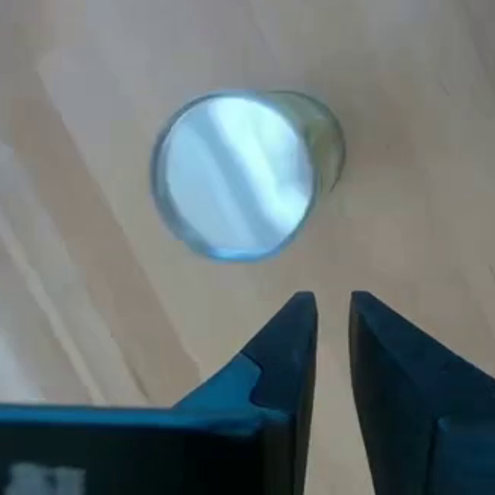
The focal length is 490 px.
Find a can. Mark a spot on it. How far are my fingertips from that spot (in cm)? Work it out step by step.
Where the fingertips would meet: pixel (329, 312), depth ≈ 11.0 cm
Can: pixel (247, 153), depth ≈ 18.9 cm
Forward = object depth − fingertip depth = 18.9 − 11.0 = 7.9 cm
Right of the fingertips ≈ -2.4 cm
Down from the fingertips ≈ -4.7 cm
Straight-line distance = √(forward² + right² + down²) = √(7.9² + (-2.4)² + (-4.7)²) = 9.5 cm
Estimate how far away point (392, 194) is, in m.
0.28
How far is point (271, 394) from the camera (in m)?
0.06
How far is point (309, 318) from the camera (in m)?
0.09
